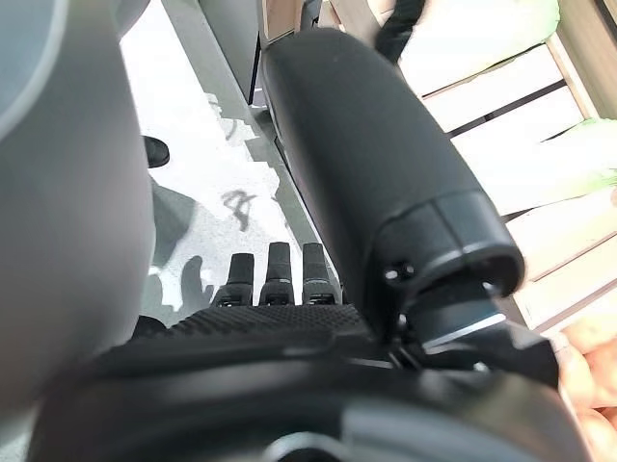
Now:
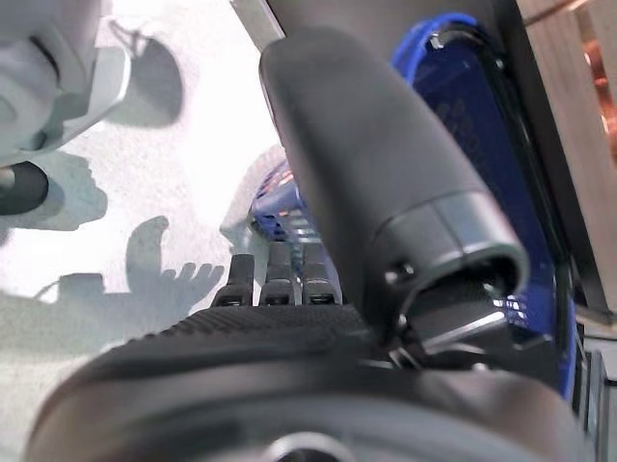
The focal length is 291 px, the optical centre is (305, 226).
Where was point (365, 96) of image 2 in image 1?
moved
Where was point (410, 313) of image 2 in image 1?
on the gripper
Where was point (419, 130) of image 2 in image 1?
on the gripper
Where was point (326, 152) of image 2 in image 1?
on the gripper
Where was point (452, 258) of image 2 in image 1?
on the gripper
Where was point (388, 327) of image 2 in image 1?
on the gripper
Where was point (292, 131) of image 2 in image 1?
on the gripper
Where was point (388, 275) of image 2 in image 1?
on the gripper
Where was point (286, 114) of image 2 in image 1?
on the gripper
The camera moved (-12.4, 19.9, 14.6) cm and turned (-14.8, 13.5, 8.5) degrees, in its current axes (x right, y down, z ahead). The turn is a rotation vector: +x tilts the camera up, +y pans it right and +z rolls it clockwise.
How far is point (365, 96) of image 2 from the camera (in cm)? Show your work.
Same point in image 1: it moved, so can't triangulate
Estimated depth: about 6.9 cm
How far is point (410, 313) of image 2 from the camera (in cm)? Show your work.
Same point in image 1: it moves with the camera, so can't triangulate
Estimated depth: about 6.0 cm
